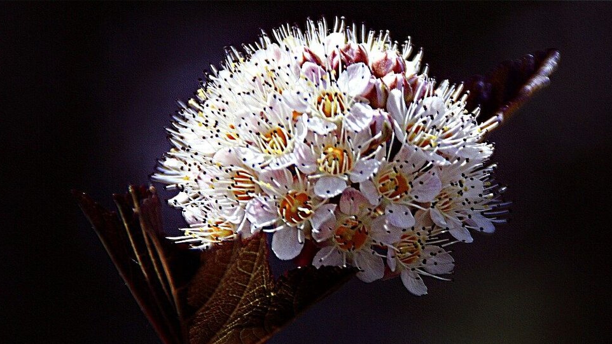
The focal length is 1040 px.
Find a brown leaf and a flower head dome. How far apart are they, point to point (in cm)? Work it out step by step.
Brown leaf: pixel (203, 284), depth ~ 12.5 cm
Flower head dome: pixel (333, 154), depth ~ 12.8 cm
Gap across the image ~ 2.2 cm
Depth gap = 12.8 - 12.5 = 0.3 cm
Straight-line distance = sqrt(gap across the image**2 + depth gap**2) = sqrt(2.2**2 + 0.3**2) = 2.2 cm
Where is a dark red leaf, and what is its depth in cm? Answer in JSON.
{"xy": [511, 84], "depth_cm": 15.4}
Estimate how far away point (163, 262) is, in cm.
12.4
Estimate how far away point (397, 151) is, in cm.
13.5
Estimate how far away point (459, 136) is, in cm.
13.9
